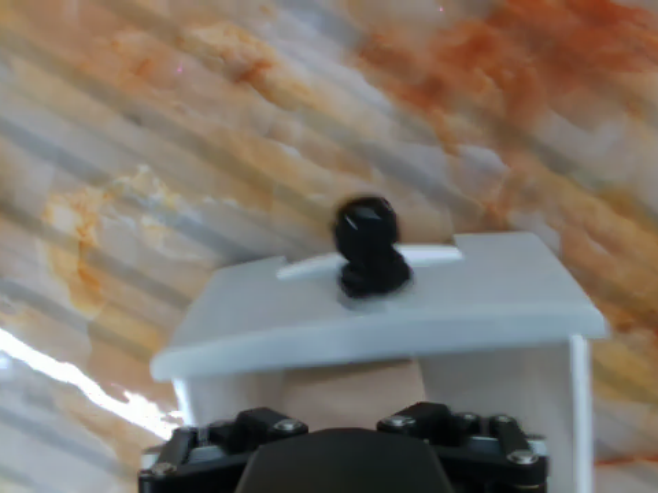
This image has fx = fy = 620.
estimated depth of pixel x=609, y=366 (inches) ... 13
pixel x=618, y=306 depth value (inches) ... 12
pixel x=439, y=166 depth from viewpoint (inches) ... 12
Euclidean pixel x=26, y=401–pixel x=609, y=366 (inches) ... 13
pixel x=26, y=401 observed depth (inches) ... 14
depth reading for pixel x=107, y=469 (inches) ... 15
